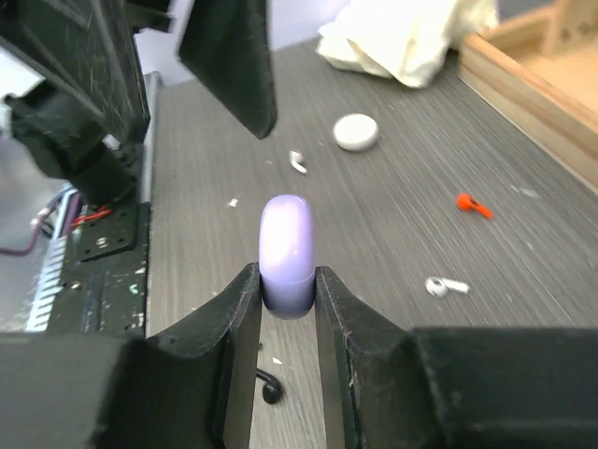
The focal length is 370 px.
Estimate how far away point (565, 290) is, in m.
0.275
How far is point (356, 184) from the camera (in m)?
0.388
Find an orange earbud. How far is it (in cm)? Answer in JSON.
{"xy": [465, 203], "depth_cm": 33.0}
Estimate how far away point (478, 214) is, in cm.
33.2
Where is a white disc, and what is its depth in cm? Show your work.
Pixel: (356, 131)
Edges: (334, 132), (378, 132)
Span in pixels = 378 - 334 = 44 px
Real span ≈ 5.0 cm
Depth = focal length * real span / span in pixels = 370 * 5.0 / 44 = 42.0 cm
